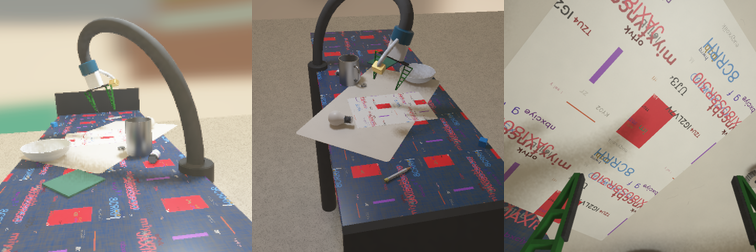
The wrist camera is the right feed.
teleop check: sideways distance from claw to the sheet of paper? left 1.8 inches
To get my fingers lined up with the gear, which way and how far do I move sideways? right 5.3 inches
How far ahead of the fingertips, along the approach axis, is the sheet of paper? 3.7 inches
